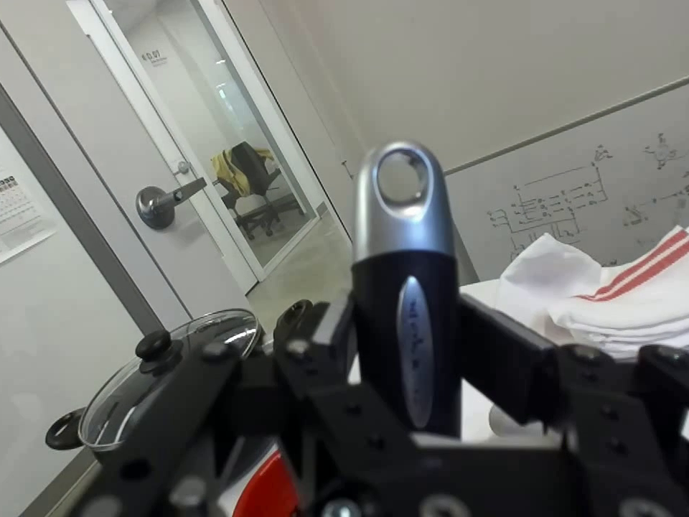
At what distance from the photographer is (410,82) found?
1.855 metres

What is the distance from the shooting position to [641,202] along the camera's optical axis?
178.7cm

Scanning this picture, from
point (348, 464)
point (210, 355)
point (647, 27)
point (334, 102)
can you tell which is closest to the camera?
point (348, 464)

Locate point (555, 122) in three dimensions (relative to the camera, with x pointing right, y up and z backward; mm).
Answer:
(679, 442, -1779)

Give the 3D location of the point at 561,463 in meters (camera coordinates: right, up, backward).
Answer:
(0.037, -0.035, -0.094)

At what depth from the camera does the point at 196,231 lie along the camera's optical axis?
125.1 cm

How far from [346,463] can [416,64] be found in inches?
74.13

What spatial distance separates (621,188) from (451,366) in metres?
1.868

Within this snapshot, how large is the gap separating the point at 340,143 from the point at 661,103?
3.401 ft

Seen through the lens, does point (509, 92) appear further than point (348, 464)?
Yes

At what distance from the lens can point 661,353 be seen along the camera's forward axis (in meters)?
0.124

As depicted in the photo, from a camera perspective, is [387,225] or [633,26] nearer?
[387,225]

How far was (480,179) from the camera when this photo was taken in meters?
1.944

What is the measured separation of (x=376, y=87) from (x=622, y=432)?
1915 millimetres

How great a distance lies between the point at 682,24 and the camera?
1.546 meters

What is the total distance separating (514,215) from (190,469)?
1.986m

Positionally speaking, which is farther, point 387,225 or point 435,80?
point 435,80

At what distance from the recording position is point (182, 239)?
121.6 centimetres

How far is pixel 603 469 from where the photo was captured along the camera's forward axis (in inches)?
3.29

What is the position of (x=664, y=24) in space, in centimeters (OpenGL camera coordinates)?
(89.0, 65.4, -155.9)

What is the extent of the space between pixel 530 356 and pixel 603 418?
38mm

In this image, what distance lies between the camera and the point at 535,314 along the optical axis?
21.27 inches

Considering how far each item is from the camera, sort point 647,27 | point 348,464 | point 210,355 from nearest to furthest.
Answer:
point 348,464 → point 210,355 → point 647,27
